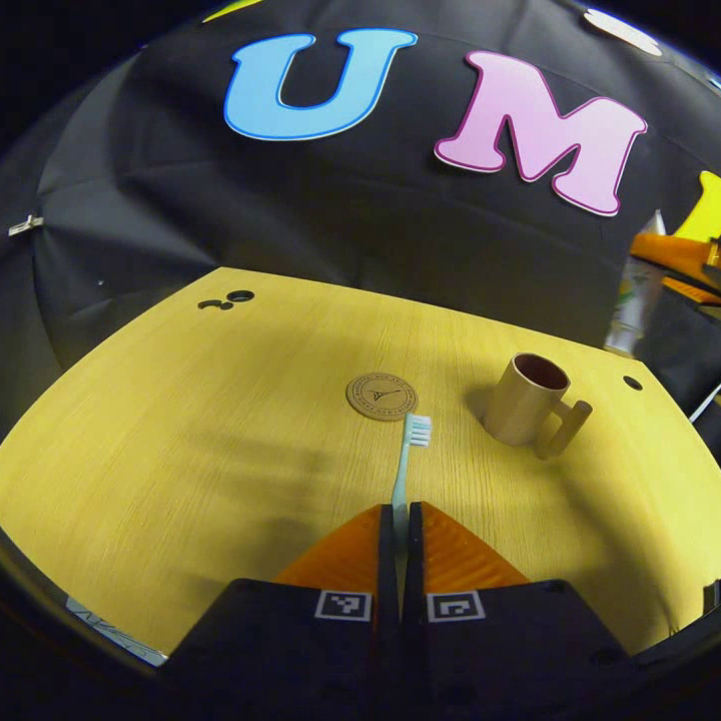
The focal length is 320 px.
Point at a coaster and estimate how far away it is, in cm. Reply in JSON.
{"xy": [382, 397], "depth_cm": 41.3}
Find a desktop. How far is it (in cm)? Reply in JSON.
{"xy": [166, 451], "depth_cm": 25.8}
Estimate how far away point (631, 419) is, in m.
0.504
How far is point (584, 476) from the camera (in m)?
0.362
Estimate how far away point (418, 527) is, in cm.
11.5
